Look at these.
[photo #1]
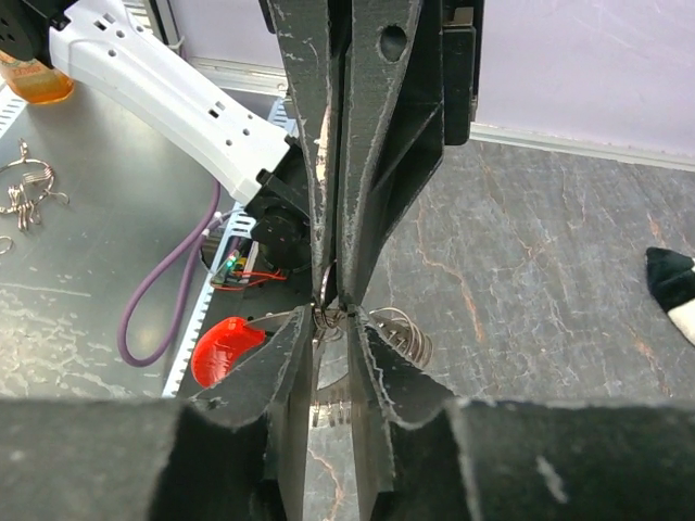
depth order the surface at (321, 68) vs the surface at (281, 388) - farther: the surface at (321, 68)
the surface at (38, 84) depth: 0.604 m
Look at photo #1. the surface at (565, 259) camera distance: 0.541 m
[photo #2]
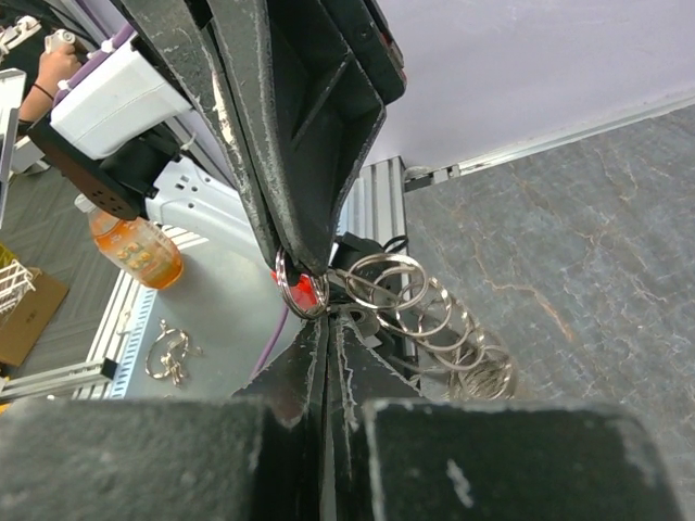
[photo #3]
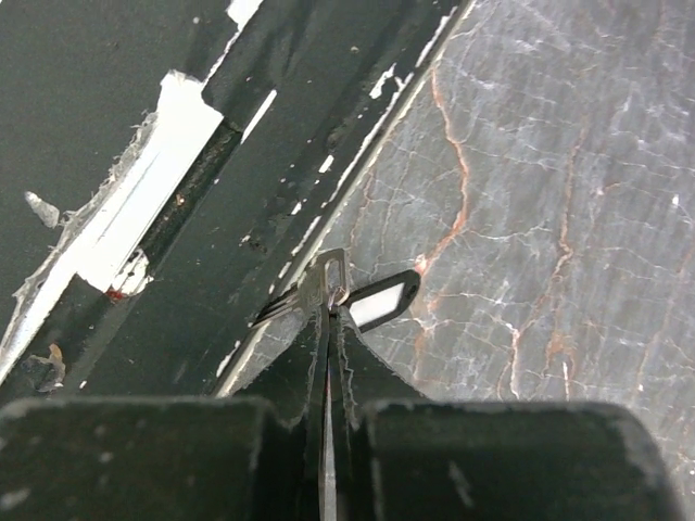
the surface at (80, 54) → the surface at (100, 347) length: 0.090 m
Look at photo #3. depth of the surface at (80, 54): 0.134 m
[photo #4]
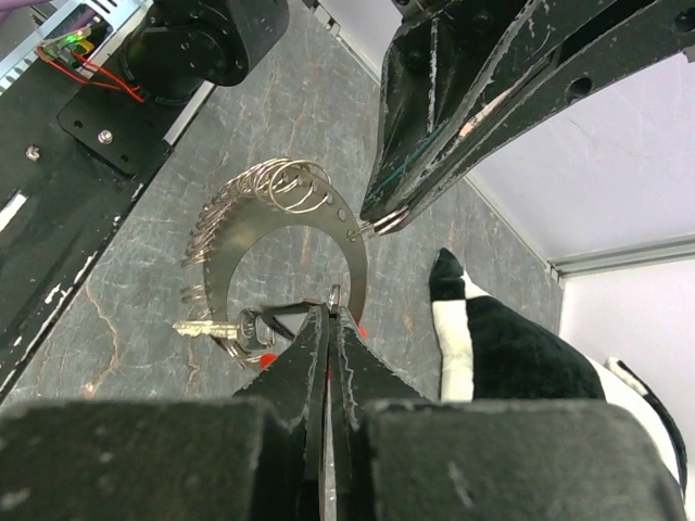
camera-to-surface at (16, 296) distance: 0.315 m
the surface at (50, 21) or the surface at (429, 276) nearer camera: the surface at (50, 21)
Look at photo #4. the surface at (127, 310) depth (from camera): 0.363 m
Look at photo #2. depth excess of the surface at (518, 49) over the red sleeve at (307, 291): 0.504 m
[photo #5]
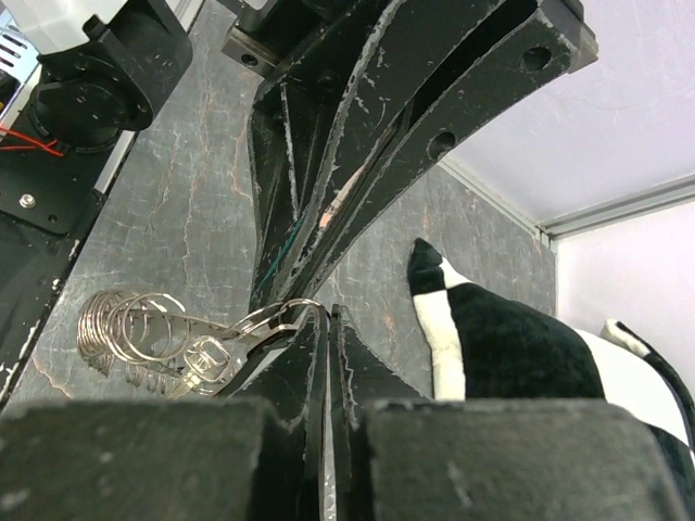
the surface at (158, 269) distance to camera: 0.408 m
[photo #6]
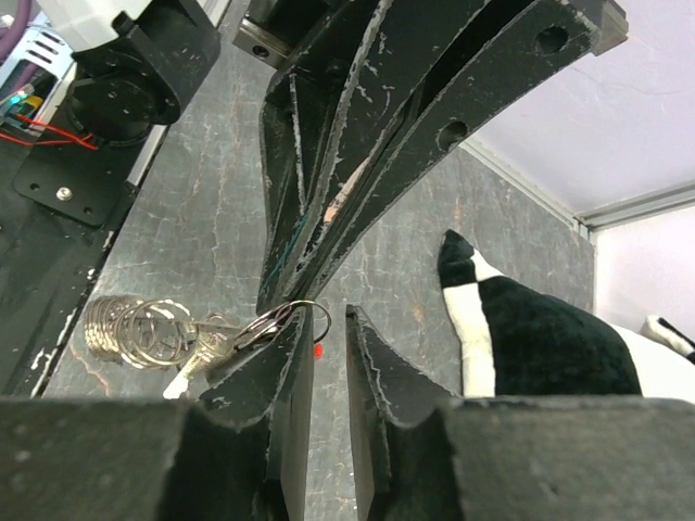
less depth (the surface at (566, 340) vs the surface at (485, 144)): the surface at (566, 340)
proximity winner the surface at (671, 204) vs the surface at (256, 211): the surface at (256, 211)
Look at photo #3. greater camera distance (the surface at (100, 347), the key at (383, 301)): the key at (383, 301)
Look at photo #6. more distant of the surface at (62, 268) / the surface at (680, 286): the surface at (680, 286)
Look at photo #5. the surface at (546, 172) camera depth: 0.791 m
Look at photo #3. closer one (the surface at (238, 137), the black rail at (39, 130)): the black rail at (39, 130)
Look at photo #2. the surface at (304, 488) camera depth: 0.059 m
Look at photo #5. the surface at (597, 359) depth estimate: 0.521 m
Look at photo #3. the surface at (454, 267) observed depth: 0.204 m
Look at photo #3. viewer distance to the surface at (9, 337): 0.138 m
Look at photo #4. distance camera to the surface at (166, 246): 0.394 m
